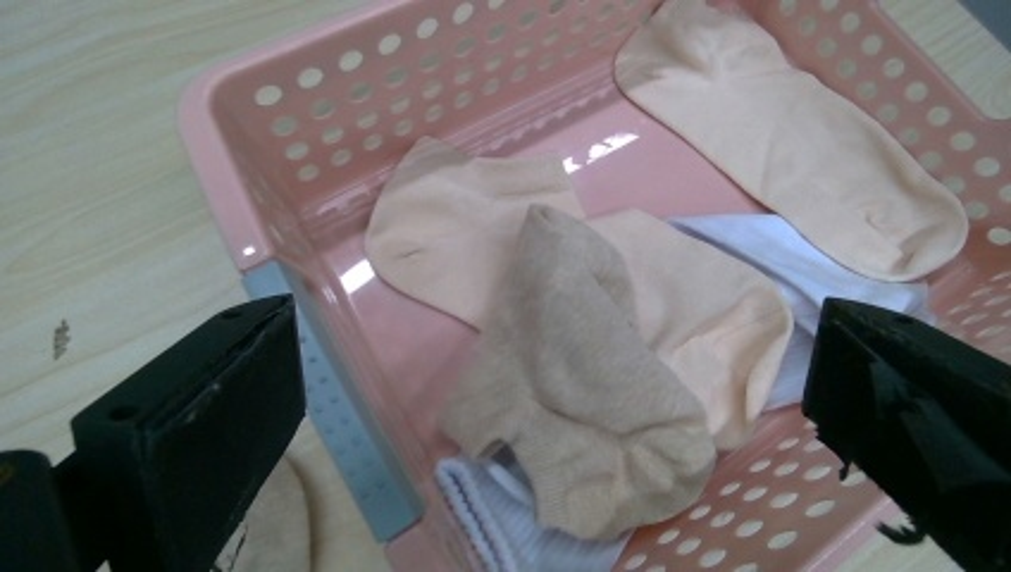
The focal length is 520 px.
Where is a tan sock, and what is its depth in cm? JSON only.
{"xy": [811, 158], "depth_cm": 25.9}
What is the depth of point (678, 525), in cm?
18.7
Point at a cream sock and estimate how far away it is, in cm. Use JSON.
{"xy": [459, 196], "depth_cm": 23.2}
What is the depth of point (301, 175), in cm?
21.2
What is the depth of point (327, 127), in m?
0.200
